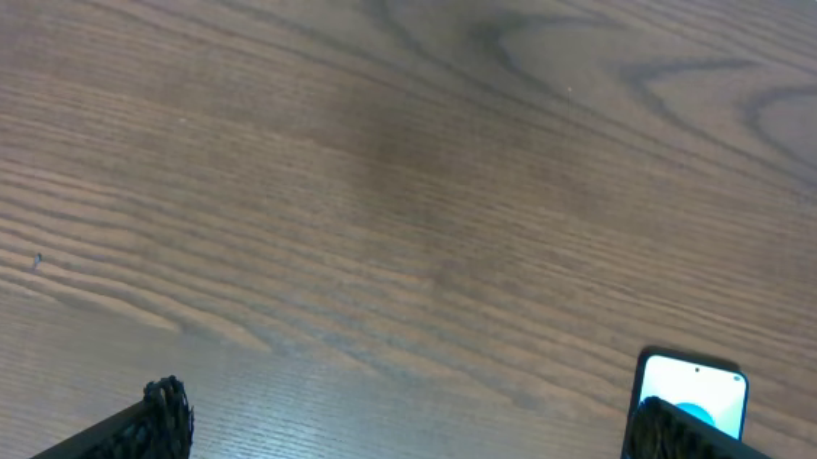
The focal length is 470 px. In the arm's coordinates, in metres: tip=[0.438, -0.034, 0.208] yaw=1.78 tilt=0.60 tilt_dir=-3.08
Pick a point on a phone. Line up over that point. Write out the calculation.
Phone: at (697, 381)
Spot straight below the gripper: (373, 357)
Gap right in the image: about 0.220 m
Gap up in the image: about -0.015 m
Image right, in the arm's axes = (cos(yaw), sin(yaw)) = (cos(1.78), sin(1.78)) = (-0.208, 0.978)
Image up, in the arm's axes = (-sin(yaw), cos(yaw)) = (-0.978, -0.208)
Move = gap right * image right + gap up * image up = 0.220 * (-0.208, 0.978) + (-0.015) * (-0.978, -0.208) = (-0.031, 0.218) m
New position = tip + move = (0.438, -0.034) + (-0.031, 0.218) = (0.407, 0.184) m
Length of the move = sqrt((-0.031)^2 + 0.218^2) = 0.220 m
Lined up before moving (within 0.02 m)? 0.220 >= 0.02, so no
